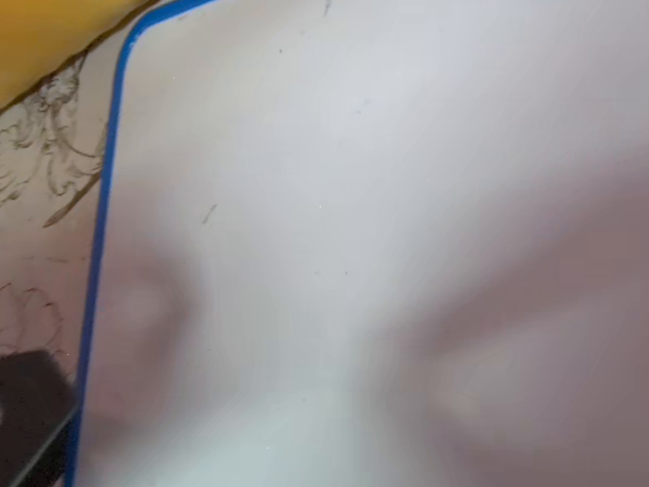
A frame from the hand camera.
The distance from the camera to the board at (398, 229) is 14.6 cm.
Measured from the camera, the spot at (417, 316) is 13.8 cm away.
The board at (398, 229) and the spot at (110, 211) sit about 14.0 cm from each other.
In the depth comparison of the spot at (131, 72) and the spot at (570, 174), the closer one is the spot at (570, 174).
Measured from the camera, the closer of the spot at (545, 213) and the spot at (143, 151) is the spot at (545, 213).
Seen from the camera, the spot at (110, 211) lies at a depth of 24.6 cm.
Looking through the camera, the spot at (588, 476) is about 10.3 cm away.
